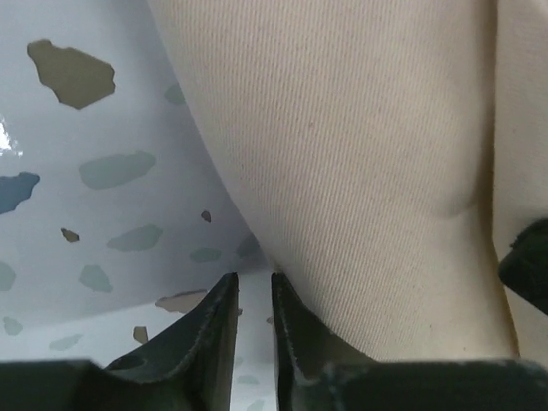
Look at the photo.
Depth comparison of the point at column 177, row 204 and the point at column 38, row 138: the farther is the point at column 177, row 204.
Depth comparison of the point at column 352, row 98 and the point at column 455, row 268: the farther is the point at column 455, row 268.
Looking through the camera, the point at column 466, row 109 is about 5 inches away.
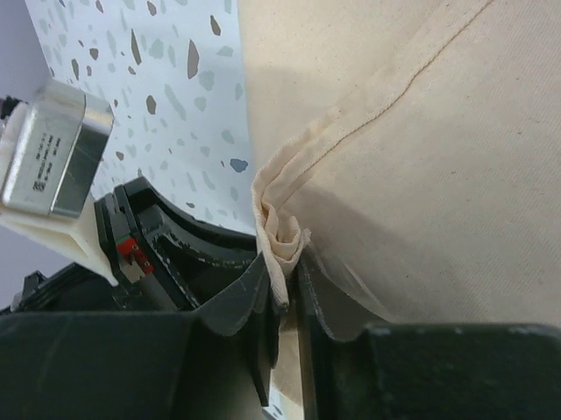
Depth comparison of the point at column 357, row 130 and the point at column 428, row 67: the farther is the point at column 357, row 130.
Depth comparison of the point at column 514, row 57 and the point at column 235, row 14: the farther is the point at column 235, row 14.
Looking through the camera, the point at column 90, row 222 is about 6 inches away.
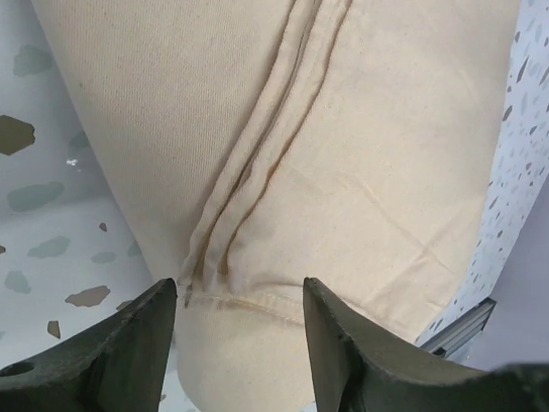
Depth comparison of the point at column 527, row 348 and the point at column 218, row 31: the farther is the point at column 527, row 348.
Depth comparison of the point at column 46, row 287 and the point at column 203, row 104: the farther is the point at column 46, row 287.
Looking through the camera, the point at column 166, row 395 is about 10 inches away.
